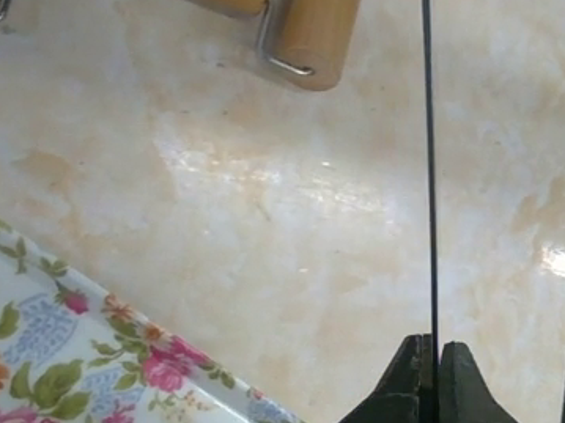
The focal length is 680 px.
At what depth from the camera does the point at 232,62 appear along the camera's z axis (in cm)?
33.4

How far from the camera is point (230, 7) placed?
12.72 inches

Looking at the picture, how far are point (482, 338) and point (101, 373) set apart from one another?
0.185m

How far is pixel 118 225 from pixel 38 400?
0.248 feet

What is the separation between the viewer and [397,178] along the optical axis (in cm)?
34.8

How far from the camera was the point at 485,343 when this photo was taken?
1.137ft

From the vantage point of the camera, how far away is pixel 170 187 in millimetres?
315

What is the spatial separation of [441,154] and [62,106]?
0.588 feet

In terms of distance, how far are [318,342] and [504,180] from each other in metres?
0.141

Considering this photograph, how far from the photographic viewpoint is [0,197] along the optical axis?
295 millimetres

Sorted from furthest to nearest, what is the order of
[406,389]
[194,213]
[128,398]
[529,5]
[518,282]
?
[529,5], [518,282], [194,213], [128,398], [406,389]

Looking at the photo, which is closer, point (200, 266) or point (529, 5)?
point (200, 266)

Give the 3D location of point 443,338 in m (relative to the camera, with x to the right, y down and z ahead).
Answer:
(0.082, 0.065, 0.340)

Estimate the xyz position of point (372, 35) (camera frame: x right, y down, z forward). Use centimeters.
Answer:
(4.7, -9.1, 35.9)

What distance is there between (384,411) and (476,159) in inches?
11.36

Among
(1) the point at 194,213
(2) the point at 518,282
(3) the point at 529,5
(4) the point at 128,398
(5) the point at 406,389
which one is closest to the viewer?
(5) the point at 406,389

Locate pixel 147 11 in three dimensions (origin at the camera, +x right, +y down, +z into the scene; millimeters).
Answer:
(-57, -87, 326)

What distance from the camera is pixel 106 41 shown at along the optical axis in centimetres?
31.9

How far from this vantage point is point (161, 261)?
1.009 ft

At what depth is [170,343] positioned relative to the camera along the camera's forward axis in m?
0.289

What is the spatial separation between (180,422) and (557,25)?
0.310 m

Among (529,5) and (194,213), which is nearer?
(194,213)

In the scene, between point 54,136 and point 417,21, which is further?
point 417,21
